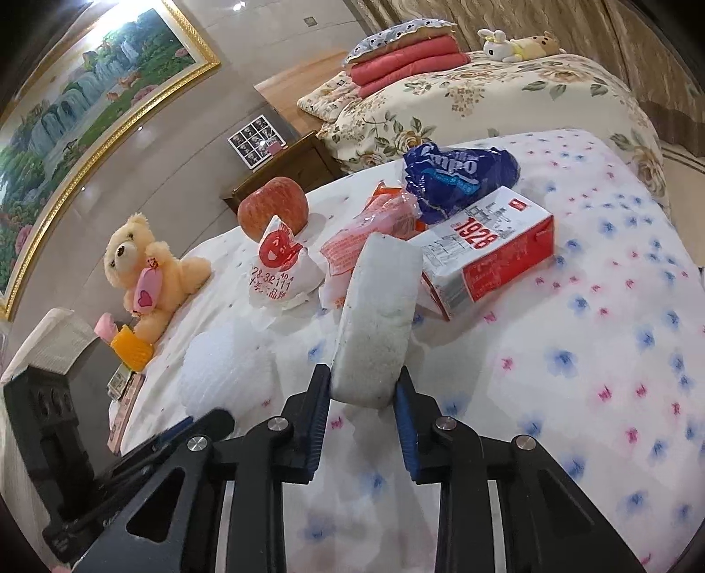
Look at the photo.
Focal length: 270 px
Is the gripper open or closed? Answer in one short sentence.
The gripper is closed on an object.

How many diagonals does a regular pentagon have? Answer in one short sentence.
A regular pentagon has five diagonals.

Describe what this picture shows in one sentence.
A black gripper holds a white block over a spotted cloth with an apple, wrappers, a carton and a teddy bear on or beside it, with a bed and a framed landscape picture in the background.

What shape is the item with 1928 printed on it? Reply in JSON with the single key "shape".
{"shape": "rectangular box"}

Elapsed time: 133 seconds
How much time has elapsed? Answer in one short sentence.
The elapsed time is 133 seconds.

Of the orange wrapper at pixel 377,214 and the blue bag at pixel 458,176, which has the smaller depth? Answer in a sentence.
Between the orange wrapper at pixel 377,214 and the blue bag at pixel 458,176, the one closer to the camera is the blue bag.

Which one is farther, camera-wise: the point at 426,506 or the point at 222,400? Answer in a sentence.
Of the pair the point at 426,506 and the point at 222,400, the one farther out is the point at 222,400.

